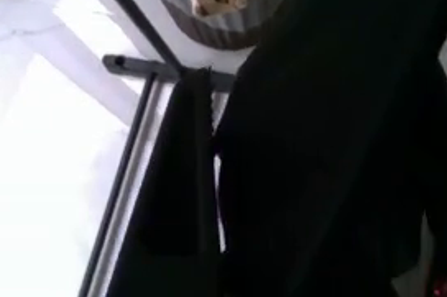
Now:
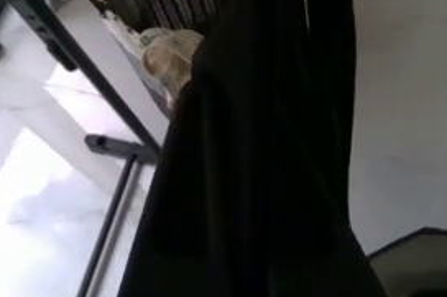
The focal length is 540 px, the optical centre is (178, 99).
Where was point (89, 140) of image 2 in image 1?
[107, 60]
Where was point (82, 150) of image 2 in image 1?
[96, 73]
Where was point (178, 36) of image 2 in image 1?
out of view
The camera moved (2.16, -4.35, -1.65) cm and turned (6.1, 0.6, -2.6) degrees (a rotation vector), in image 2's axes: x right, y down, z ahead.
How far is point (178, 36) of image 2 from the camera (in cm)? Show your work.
Match in image 1: out of view, so can't triangulate
Estimated depth ~ 59.8 cm
